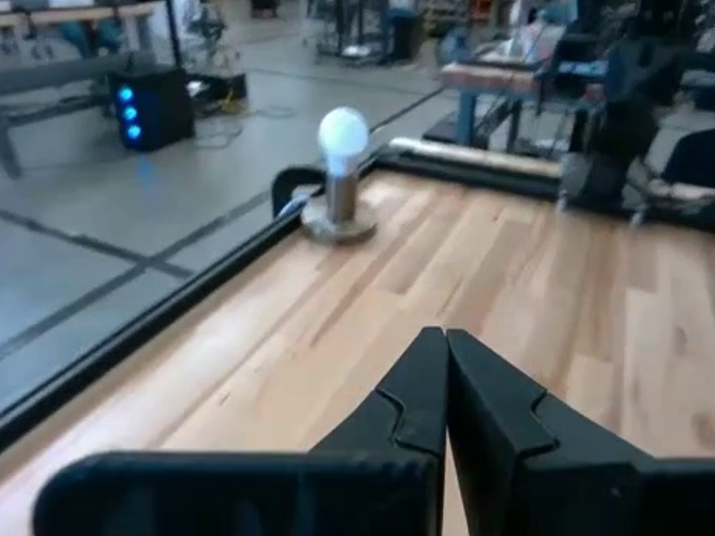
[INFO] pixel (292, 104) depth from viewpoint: 465.2 cm.
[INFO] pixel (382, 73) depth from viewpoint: 522.8 cm.
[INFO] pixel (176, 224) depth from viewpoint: 264.3 cm.
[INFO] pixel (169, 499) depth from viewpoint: 3.6 cm.
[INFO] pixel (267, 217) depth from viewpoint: 273.3 cm.
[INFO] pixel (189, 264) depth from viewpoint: 229.9 cm.
